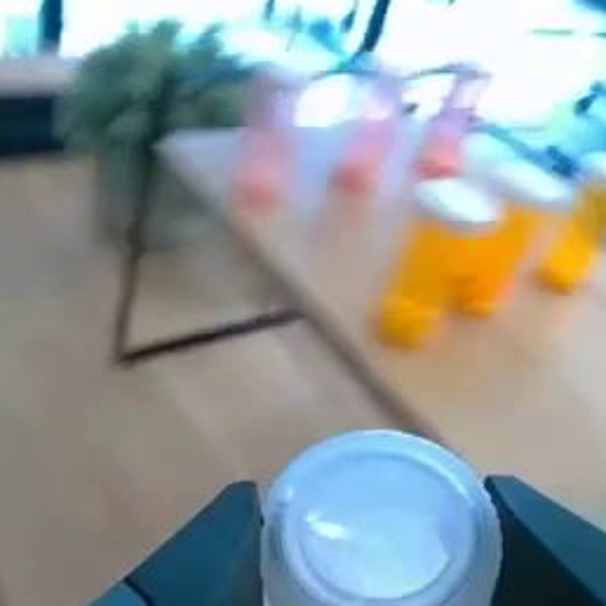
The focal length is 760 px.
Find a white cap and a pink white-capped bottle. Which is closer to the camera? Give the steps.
White cap: pixel (447, 196), depth: about 26.3 cm
Pink white-capped bottle: pixel (266, 160), depth: about 34.0 cm
Compare the depths: 26.3 < 34.0
Closer: white cap
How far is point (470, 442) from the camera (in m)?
0.268
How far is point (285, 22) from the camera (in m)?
3.463
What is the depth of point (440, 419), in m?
0.271
